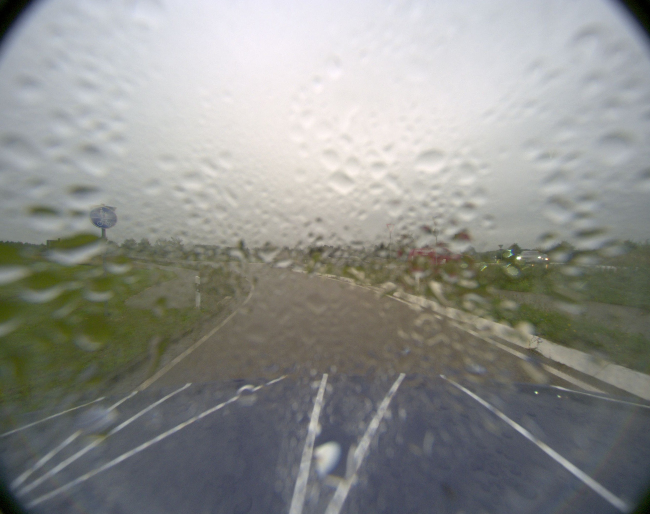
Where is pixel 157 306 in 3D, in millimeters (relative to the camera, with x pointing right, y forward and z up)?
(-6018, 8136, -1678)

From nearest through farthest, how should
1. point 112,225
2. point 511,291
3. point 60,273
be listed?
point 112,225, point 511,291, point 60,273

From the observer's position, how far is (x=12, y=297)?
813 centimetres

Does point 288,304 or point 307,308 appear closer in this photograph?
point 307,308

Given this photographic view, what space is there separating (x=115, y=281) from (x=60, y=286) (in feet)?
10.1

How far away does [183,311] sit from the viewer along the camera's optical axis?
7.48 meters

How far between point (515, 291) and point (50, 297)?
17.4 m

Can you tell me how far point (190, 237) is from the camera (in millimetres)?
6736

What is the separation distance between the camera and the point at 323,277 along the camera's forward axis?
17.2 metres

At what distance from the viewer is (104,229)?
633 cm

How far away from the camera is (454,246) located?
76.8ft

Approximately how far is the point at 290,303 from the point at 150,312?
14.6 ft

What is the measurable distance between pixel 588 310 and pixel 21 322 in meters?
14.8

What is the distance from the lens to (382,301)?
799 centimetres

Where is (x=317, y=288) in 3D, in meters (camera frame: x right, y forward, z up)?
(-0.45, 11.60, -1.50)

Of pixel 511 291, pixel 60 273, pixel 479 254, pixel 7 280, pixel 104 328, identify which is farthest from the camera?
pixel 479 254

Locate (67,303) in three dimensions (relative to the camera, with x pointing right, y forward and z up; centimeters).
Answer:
(-939, 827, -159)

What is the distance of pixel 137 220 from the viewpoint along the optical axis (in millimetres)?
6666

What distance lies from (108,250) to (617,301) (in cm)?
8644

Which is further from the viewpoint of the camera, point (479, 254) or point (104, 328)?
point (479, 254)

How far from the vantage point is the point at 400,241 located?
40544 millimetres

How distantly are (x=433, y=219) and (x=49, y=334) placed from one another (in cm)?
1739

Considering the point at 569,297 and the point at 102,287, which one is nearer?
the point at 569,297
